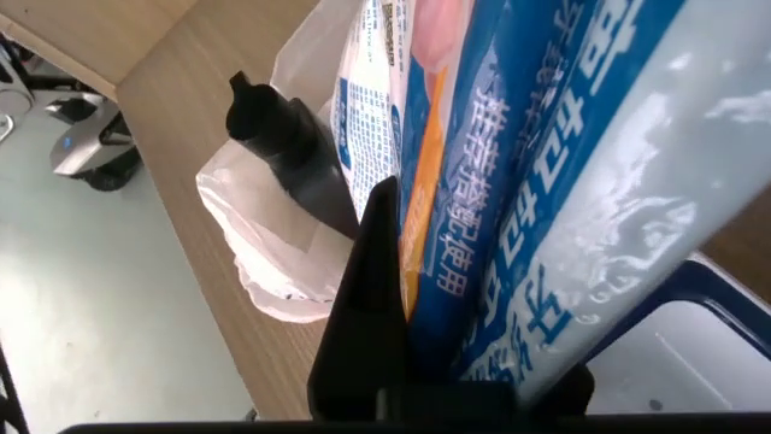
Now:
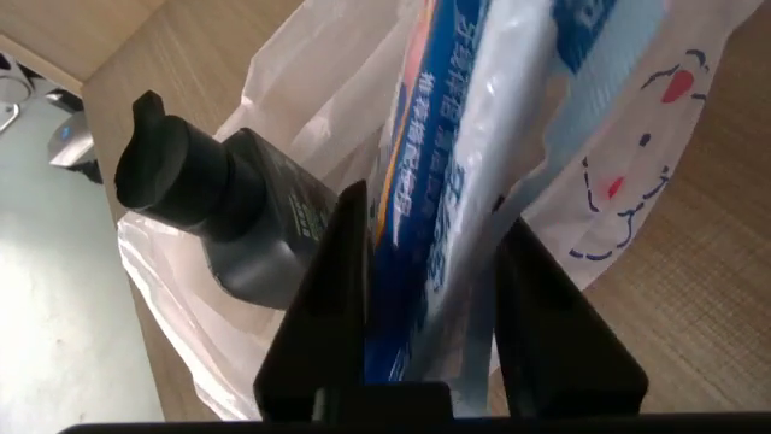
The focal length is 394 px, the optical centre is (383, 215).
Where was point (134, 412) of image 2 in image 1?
[148, 406]
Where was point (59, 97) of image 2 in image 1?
[58, 108]
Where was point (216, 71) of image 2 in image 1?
[241, 69]
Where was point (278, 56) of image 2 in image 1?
[299, 52]
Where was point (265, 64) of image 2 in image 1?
[289, 59]
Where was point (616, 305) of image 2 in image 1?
hidden
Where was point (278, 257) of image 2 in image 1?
[327, 178]
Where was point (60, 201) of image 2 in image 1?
[61, 211]
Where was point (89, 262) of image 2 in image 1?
[94, 267]
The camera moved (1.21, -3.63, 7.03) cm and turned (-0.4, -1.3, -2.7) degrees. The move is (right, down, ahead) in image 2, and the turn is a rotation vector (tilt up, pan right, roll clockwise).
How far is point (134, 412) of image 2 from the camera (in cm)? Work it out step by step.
In image 1: (148, 406)
Lens distortion: small
With the camera's turn undone = (148, 406) rotated by (0.4, 1.3, 2.7) degrees = (152, 389)
Parallax in y = 389 - 412 = -23 px
Pixels from centre = 389 - 215 = 174 px
Depth = (focal length * move down - pixels from centre * move ahead) / parallax = (394 * (-3.63) - 174 * 7.03) / (-23) = (-1430.22 - 1223.22) / (-23) = -2653.44 / (-23) = 115.4 cm
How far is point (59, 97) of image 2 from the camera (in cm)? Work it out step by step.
In image 1: (58, 108)
Lens distortion: small
With the camera's turn undone = (58, 108) rotated by (0.4, 1.3, 2.7) degrees = (77, 92)
Parallax in x = 77 - 59 = 18 px
Pixels from centre = 77 - 383 = -306 px
Depth = (focal length * move right - pixels from centre * move ahead) / parallax = (394 * 1.21 - (-306) * 7.03) / 18 = (476.74 - (-2151.18)) / 18 = 2627.92 / 18 = 146.0 cm
